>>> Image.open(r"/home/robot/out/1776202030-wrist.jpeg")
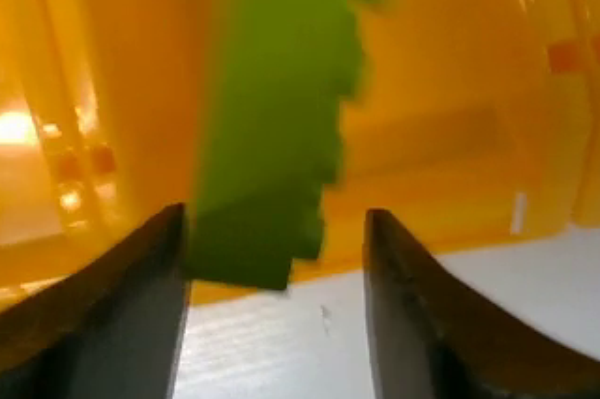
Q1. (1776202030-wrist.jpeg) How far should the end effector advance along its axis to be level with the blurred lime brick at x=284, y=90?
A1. 0.012 meters

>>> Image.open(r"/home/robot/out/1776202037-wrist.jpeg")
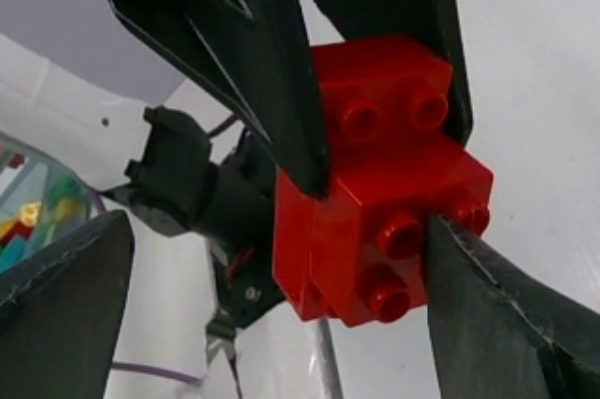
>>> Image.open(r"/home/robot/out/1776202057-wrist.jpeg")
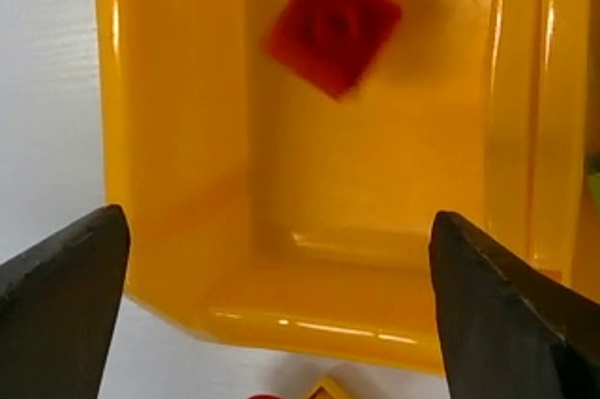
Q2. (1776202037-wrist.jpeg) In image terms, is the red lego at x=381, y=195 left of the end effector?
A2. nope

